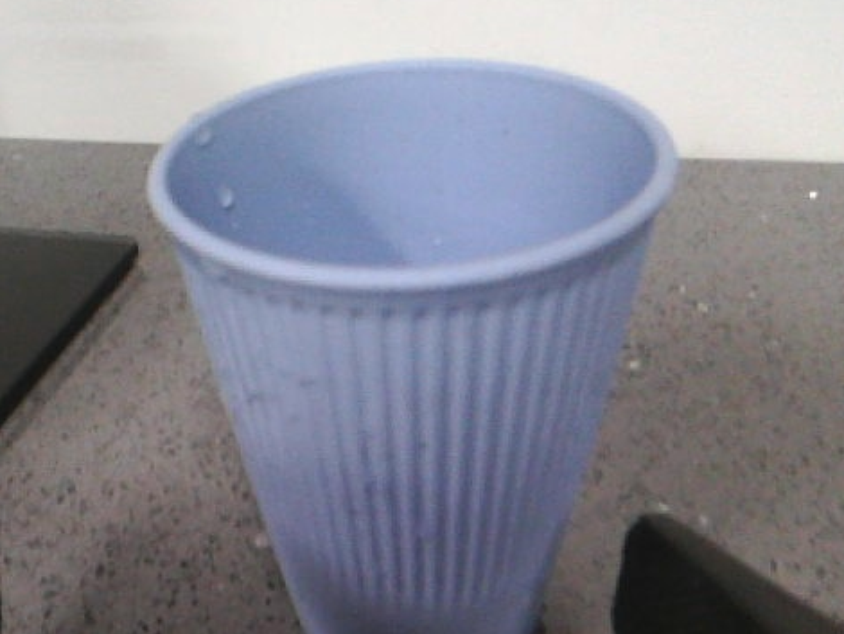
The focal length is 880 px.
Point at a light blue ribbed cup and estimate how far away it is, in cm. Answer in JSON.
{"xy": [412, 239], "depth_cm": 18.6}
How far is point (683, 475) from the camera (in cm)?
22.6
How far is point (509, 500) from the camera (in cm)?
14.3
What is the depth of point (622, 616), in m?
0.104
